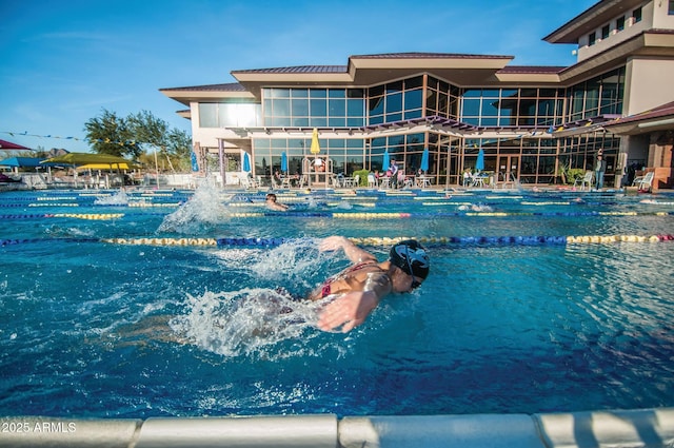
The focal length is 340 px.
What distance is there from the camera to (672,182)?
15.3 metres

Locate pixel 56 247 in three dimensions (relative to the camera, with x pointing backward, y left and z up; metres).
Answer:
(-5.36, 4.46, -0.37)

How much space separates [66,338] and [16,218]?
8.26 m

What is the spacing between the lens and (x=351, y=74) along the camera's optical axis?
1952 cm

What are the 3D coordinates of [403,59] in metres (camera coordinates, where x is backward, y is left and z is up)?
(-17.34, -3.44, 8.44)

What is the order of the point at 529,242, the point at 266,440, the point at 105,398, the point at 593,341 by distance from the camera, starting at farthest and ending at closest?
1. the point at 529,242
2. the point at 593,341
3. the point at 105,398
4. the point at 266,440

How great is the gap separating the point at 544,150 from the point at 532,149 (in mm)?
835

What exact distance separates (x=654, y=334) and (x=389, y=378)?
7.31 feet

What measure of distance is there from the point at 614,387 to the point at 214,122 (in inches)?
980

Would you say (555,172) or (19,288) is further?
(555,172)

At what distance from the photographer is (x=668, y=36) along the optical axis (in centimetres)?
1518

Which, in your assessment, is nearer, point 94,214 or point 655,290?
point 655,290

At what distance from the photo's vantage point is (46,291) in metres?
3.55

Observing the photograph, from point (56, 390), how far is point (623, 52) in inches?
902

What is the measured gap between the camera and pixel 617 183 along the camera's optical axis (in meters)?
17.2

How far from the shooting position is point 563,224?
7.56 metres

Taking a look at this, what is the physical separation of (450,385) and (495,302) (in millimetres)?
1601

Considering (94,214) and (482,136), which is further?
(482,136)

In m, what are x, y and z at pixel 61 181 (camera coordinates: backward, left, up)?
(-23.95, 19.55, 2.99)

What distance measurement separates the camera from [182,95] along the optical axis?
2208 cm

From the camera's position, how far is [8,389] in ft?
6.41

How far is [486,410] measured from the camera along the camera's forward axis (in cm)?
184

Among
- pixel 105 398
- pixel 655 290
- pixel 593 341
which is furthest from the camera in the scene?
pixel 655 290
